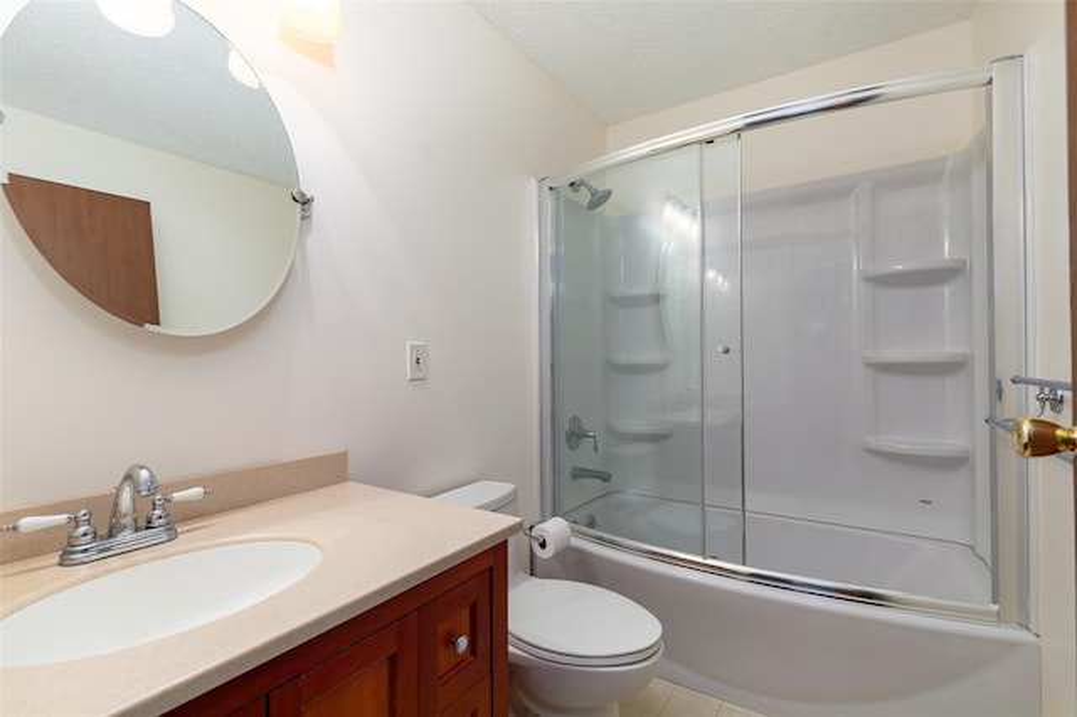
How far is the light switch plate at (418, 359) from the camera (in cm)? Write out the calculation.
Edges: (415, 341), (416, 381)
Physical span ≈ 12.3 cm
Apparent span = √((416 − 415)² + (381 − 341)²) = 40 px
Focal length ≈ 460 px
Distance = focal length × physical span / apparent span = 460 × 12.3 / 40 = 141.4 cm
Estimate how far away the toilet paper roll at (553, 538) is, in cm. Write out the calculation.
Edges: (531, 547), (571, 528)
Physical span ≈ 13.8 cm
Apparent span = √((571 − 531)² + (547 − 528)²) = 44 px
Distance = focal length × physical span / apparent span = 460 × 13.8 / 44 = 144.3 cm
